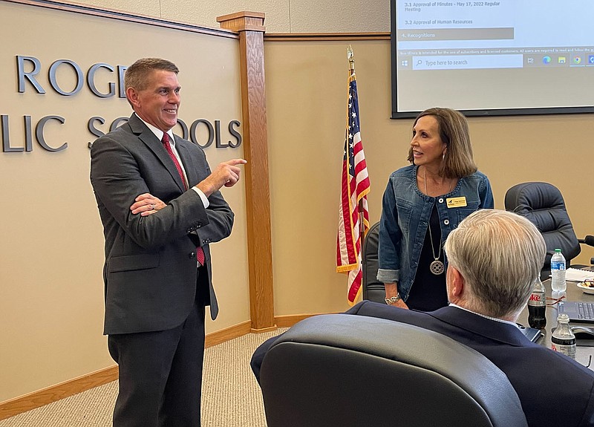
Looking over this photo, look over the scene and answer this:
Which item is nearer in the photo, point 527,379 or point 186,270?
point 527,379

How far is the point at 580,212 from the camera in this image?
4848 mm

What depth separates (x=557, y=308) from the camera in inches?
90.2

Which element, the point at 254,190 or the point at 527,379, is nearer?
the point at 527,379

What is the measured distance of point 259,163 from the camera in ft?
15.0

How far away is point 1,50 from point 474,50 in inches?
123

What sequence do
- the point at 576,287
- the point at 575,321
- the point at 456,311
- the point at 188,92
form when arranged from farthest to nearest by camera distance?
1. the point at 188,92
2. the point at 576,287
3. the point at 575,321
4. the point at 456,311

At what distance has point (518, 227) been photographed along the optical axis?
139 centimetres

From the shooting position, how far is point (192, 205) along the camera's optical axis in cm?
224

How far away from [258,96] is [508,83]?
1809 mm

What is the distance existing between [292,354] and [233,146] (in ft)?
11.6

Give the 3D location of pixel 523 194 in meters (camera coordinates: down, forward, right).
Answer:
(-0.11, 3.78, 1.30)

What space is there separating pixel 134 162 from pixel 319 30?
3.66 m

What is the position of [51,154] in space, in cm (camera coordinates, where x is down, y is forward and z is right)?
(-31, 345, -129)

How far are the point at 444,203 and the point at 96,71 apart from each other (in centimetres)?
212

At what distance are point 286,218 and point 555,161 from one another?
2.00 metres

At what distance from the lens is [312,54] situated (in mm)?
4676

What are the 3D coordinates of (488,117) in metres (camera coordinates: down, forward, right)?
(-0.70, 4.79, 1.40)

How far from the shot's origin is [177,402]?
2.48m

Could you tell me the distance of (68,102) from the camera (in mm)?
3516

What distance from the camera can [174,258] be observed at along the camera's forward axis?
234 cm

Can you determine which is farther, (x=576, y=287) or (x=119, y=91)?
(x=119, y=91)

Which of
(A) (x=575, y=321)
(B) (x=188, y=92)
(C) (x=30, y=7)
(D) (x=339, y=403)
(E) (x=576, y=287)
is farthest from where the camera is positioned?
(B) (x=188, y=92)
